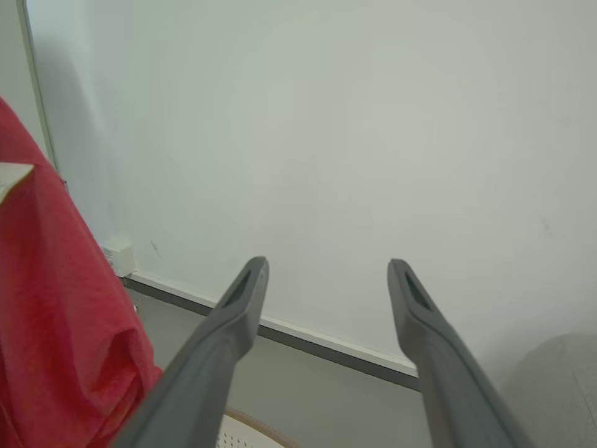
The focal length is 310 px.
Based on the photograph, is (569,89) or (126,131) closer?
(569,89)

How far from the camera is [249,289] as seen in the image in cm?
9.3

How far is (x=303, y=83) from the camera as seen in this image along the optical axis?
0.57m

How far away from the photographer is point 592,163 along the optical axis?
398 millimetres

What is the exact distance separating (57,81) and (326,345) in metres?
1.00

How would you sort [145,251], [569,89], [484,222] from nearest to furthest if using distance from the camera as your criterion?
[569,89]
[484,222]
[145,251]

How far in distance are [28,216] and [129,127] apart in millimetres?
708

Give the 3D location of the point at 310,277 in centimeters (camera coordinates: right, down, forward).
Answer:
(2.6, 12.4, 69.3)

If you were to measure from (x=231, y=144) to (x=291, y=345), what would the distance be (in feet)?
1.69

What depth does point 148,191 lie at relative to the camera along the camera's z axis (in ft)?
2.78

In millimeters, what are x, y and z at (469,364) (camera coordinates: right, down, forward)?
(38, 32, 62)

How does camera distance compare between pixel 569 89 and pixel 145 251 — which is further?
pixel 145 251

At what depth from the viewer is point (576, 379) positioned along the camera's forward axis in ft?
0.96

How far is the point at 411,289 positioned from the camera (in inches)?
3.47

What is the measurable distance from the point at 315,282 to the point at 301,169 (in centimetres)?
25.7

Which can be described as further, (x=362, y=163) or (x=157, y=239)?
(x=157, y=239)

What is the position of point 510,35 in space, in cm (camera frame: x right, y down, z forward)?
(30.0, -26.9, 40.9)

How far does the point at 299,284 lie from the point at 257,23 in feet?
1.73

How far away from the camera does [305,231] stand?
664 millimetres

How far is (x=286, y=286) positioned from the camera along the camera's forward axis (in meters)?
0.73

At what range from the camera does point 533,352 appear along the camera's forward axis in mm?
387

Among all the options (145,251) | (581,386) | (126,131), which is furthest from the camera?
(145,251)

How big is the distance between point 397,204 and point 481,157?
158mm
